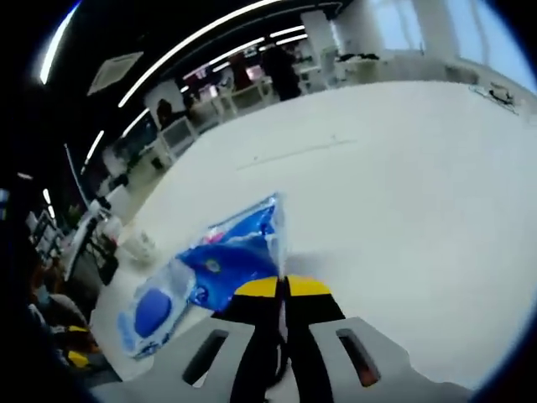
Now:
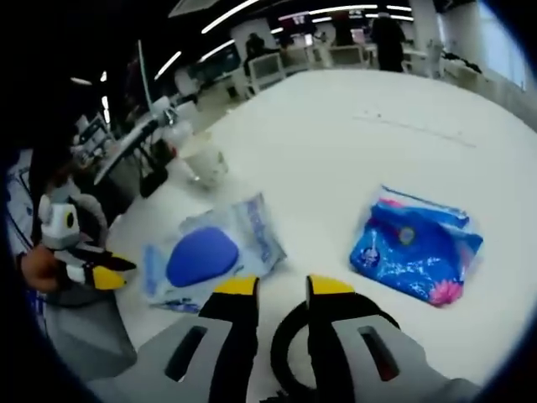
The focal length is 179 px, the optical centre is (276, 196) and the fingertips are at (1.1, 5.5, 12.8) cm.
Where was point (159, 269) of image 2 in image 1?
[131, 329]
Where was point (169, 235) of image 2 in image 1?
[130, 303]
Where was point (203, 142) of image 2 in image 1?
[130, 229]
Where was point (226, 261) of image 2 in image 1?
[165, 308]
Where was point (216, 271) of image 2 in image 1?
[162, 317]
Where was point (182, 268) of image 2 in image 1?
[143, 322]
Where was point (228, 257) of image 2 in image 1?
[165, 305]
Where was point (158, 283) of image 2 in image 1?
[133, 339]
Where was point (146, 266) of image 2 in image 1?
[122, 330]
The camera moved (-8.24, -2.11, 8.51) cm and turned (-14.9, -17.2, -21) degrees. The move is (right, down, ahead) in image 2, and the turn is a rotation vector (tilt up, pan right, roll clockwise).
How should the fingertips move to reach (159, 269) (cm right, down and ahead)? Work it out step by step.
Match in image 1: (131, 329)
Lens distortion: too large to triangulate
Depth by eye ~ 19.3 cm
Right of the camera ~ -16.4 cm
Down from the camera ~ 10.2 cm
Offset = (right, down, depth) - fingertips = (-16.4, 10.2, 19.3) - (1.1, 5.5, 12.8) = (-17.5, 4.7, 6.5) cm
Between the fingers? no
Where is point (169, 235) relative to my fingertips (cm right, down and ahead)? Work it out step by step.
Match in image 1: (130, 303)
Lens distortion: too large to triangulate
Depth by eye ~ 23.2 cm
Right of the camera ~ -16.4 cm
Down from the camera ~ 6.0 cm
Offset = (right, down, depth) - fingertips = (-16.4, 6.0, 23.2) - (1.1, 5.5, 12.8) = (-17.5, 0.5, 10.4) cm
Between the fingers? no
